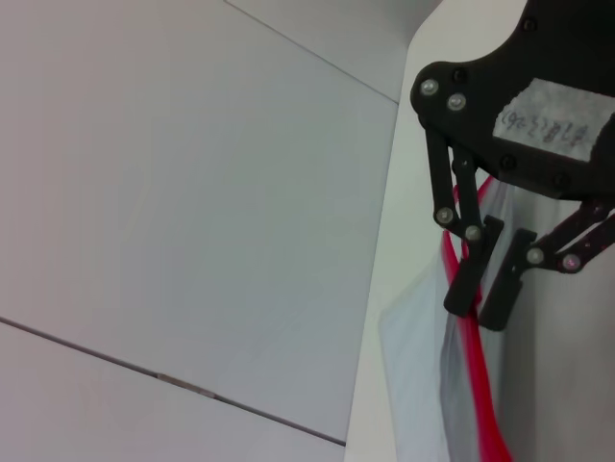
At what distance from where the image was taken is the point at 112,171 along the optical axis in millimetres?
455

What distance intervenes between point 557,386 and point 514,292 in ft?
0.46

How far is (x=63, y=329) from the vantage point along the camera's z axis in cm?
39.9

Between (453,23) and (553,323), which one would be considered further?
(453,23)

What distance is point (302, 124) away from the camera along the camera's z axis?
568 mm

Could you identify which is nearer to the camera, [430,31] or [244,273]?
[244,273]

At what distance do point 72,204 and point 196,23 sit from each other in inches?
8.74

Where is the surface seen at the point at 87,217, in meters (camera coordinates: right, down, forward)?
(-0.157, -0.012, 0.433)

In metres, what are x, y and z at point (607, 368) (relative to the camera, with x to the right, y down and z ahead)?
(0.141, 0.062, 0.272)

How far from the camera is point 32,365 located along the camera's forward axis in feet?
1.25

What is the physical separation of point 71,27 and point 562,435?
457 mm

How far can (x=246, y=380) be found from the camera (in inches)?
17.63

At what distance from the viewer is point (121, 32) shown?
0.51 metres

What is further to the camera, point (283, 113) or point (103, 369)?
point (283, 113)

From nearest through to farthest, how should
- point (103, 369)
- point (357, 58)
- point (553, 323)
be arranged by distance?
1. point (553, 323)
2. point (103, 369)
3. point (357, 58)

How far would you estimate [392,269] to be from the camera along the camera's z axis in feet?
1.69

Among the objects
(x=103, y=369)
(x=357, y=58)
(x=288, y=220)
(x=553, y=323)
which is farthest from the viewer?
(x=357, y=58)

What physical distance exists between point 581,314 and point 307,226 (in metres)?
0.27

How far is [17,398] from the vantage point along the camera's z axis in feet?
1.22

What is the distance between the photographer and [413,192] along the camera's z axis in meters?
0.54

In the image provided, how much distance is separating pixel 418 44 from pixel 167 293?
424 mm

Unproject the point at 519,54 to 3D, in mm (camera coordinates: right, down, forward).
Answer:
(62, -51, 169)

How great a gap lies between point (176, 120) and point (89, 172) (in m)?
0.09
